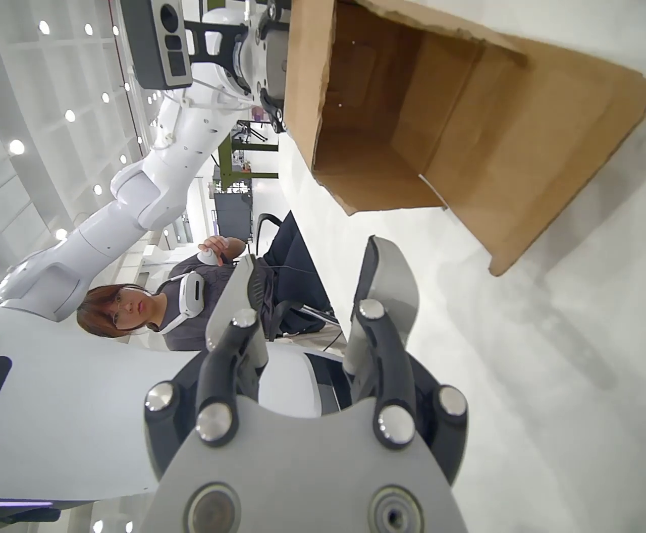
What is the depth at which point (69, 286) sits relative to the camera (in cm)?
43.9

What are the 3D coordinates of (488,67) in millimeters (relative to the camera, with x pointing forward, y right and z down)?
(110, 87, -92)

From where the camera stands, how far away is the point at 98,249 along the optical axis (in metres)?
0.423

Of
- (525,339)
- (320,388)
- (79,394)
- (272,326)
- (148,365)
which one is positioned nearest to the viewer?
(525,339)

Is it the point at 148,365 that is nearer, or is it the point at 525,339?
the point at 525,339

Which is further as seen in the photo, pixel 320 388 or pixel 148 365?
pixel 320 388

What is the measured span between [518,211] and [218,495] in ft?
0.479

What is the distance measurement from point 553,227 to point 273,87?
0.730ft

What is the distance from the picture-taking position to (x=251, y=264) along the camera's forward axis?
11.5 cm

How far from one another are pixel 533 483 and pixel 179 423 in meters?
0.166

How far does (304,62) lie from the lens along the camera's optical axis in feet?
0.430

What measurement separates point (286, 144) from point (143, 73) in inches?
16.19

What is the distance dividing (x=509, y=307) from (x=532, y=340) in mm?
17

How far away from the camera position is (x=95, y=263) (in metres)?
0.437

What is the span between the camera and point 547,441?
96 mm

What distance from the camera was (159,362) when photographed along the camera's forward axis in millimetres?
387

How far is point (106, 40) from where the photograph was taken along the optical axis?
506.5cm

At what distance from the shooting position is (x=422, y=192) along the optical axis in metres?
0.150

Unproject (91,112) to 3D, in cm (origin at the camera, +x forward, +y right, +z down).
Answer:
(491.7, -488.8, -311.5)

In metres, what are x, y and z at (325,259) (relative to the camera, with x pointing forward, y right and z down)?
(0.386, 0.017, 0.008)

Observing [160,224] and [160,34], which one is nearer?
[160,34]

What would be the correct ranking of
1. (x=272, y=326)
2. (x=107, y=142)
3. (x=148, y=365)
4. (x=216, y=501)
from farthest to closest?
(x=107, y=142), (x=272, y=326), (x=148, y=365), (x=216, y=501)

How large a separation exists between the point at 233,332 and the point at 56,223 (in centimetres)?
637.3
